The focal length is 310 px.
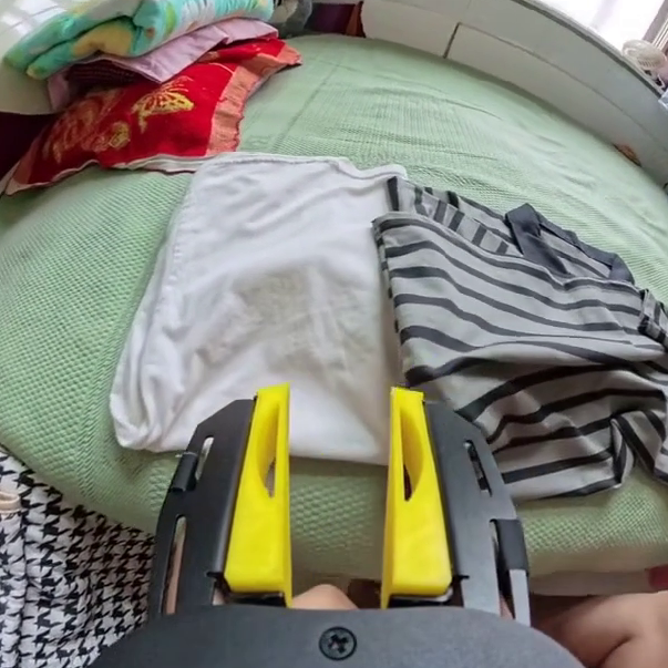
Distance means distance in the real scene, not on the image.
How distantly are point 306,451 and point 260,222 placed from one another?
238 millimetres

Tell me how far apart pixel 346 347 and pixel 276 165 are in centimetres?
25.7

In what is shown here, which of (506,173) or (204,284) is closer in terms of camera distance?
(204,284)

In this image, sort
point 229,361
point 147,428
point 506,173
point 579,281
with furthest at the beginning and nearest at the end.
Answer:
point 506,173 → point 579,281 → point 229,361 → point 147,428

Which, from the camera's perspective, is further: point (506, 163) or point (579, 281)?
point (506, 163)

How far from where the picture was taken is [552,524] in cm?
22.4

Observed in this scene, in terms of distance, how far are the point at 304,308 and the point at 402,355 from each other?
94 millimetres

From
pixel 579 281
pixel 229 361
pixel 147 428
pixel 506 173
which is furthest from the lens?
pixel 506 173

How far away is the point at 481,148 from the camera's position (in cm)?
51.8

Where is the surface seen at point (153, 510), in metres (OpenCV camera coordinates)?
(-0.162, 0.144, 0.215)

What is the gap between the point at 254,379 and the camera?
0.839 feet

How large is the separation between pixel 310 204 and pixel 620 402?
424 mm

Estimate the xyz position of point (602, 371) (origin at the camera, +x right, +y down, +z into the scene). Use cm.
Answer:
(28.5, 2.3, 25.9)

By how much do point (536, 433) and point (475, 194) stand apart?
35.1cm

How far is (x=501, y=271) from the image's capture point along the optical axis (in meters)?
0.336

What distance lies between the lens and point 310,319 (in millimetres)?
273

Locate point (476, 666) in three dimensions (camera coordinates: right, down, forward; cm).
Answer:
(2.6, 5.6, 3.0)

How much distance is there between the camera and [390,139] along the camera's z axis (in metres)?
0.486

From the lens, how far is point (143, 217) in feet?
1.142

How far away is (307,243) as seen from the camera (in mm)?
296

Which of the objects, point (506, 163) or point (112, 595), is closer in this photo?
point (112, 595)

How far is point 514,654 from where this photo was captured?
30mm

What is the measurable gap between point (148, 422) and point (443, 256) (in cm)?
31.1
